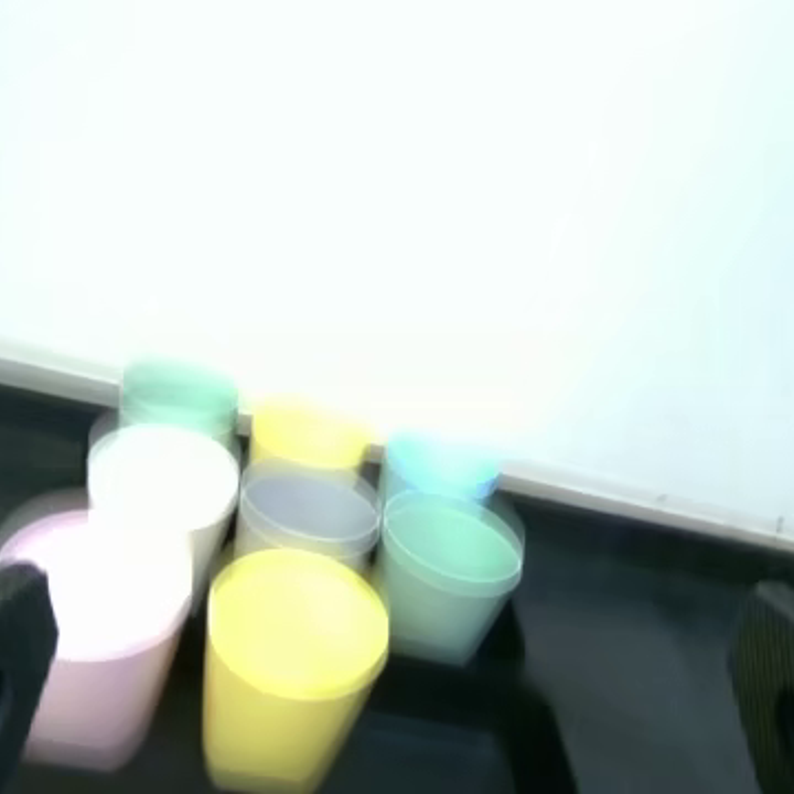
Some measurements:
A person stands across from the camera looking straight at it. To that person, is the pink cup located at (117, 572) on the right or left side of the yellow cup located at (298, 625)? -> Right
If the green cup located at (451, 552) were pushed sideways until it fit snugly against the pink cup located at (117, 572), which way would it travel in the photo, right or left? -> Left
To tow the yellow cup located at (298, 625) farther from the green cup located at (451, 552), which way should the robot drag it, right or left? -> Left
